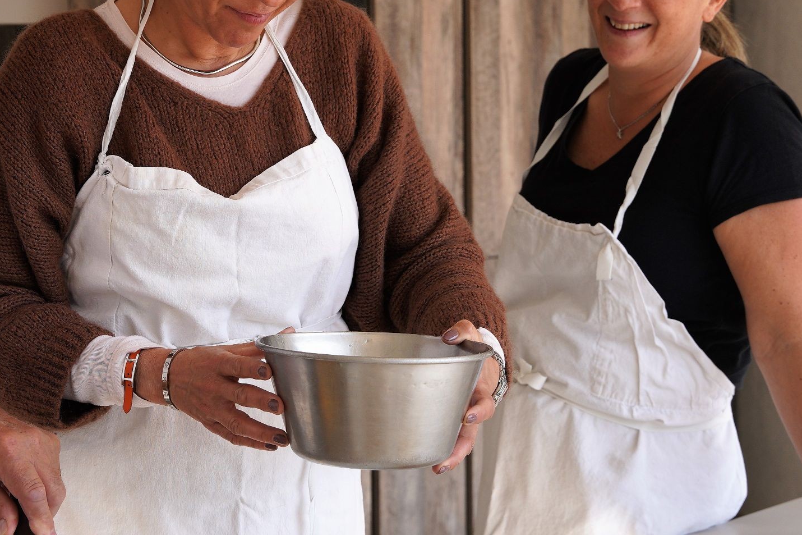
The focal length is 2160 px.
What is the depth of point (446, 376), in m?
1.888
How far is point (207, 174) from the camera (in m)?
2.348
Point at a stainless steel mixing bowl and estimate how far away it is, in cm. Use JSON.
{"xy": [373, 396], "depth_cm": 188.6}
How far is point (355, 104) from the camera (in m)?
2.436
